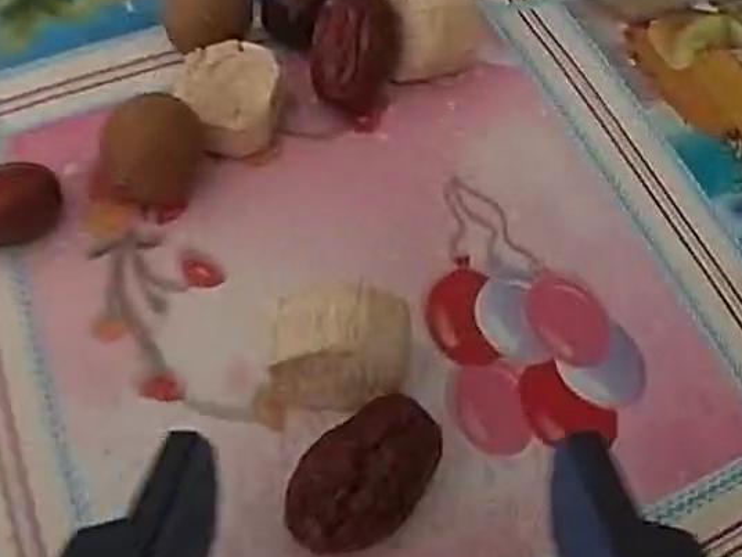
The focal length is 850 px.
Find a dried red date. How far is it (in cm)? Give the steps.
Pixel: (353, 489)
Endpoints: (299, 543), (428, 413)
Span in pixels = sqrt((428 - 299)**2 + (543 - 413)**2) = 183 px
Physical span ~ 3.0 cm
Distance = focal length * physical span / span in pixels = 850 * 3.0 / 183 = 13.9 cm
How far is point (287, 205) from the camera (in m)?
0.175
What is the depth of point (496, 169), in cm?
18.4
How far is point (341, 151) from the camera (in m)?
0.184
